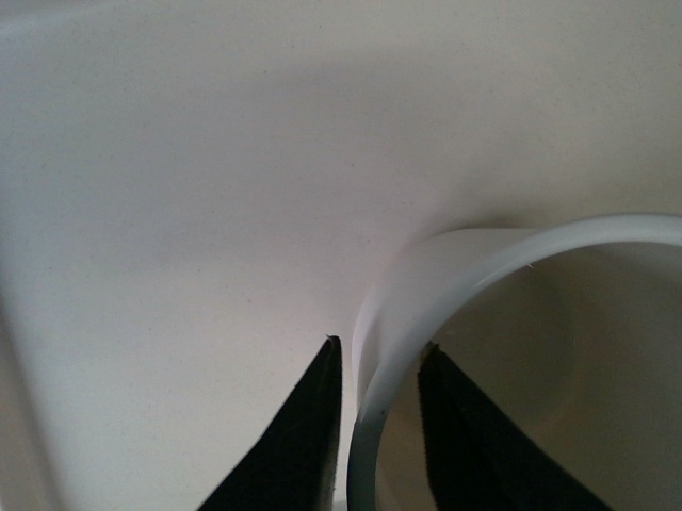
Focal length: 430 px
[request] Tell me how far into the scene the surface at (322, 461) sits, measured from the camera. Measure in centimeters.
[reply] It's about 6.8 cm away.
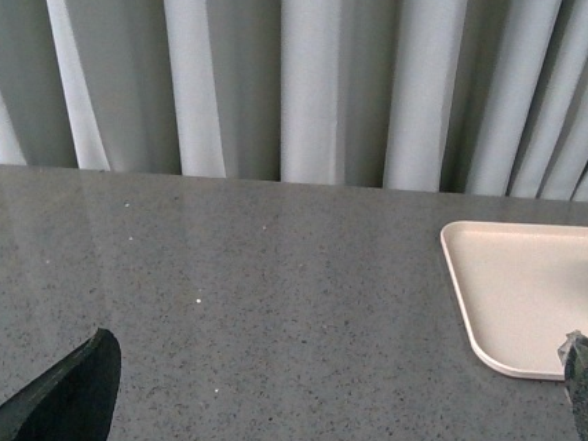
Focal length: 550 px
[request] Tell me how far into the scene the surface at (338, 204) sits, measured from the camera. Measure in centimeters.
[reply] It's about 65.1 cm away.
